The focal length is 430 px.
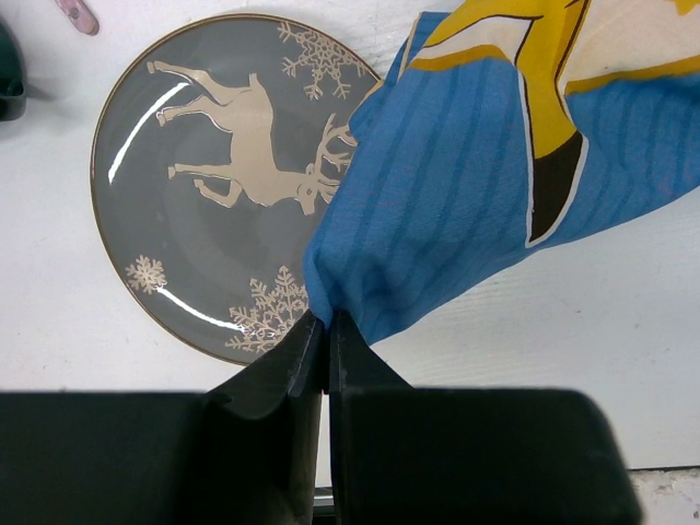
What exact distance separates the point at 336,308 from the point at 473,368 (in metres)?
0.183

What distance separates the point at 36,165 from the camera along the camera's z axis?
11.76 inches

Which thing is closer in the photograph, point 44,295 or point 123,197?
point 123,197

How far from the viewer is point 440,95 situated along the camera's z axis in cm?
15.2

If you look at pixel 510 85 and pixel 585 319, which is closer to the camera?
pixel 510 85

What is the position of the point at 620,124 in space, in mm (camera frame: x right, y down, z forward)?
(114, -60, 175)

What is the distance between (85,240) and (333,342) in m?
0.277

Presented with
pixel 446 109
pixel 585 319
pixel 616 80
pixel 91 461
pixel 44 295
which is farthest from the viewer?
pixel 44 295

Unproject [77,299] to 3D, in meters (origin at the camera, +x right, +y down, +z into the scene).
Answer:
(-0.206, 0.023, 0.326)

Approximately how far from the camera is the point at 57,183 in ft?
0.983

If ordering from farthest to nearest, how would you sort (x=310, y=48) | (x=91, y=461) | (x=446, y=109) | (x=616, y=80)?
(x=310, y=48) > (x=616, y=80) > (x=446, y=109) > (x=91, y=461)

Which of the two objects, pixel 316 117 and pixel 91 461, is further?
pixel 316 117

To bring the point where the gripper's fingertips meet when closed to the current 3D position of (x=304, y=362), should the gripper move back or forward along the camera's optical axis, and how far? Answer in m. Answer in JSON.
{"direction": "back", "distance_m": 0.055}

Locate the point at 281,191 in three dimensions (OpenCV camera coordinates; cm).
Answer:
(-4.0, -4.9, 27.1)

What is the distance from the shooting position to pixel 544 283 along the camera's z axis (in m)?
0.262

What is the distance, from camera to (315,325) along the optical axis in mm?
122

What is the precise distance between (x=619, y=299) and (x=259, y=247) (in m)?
0.227

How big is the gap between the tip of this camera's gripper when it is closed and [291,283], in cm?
14.3

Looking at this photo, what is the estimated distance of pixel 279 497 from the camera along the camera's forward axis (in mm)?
63

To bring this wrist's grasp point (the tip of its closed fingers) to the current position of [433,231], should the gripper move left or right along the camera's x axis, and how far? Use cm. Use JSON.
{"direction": "right", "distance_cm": 3.6}

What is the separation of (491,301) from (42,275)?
1.086 feet

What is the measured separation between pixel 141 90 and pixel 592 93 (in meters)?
0.237

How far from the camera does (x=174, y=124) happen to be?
26.1 cm

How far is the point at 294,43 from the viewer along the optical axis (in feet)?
0.756

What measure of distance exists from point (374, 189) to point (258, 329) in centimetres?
18.0

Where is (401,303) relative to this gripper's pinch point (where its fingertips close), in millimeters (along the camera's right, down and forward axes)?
(26, -4, 8)

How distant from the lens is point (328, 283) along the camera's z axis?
0.441ft
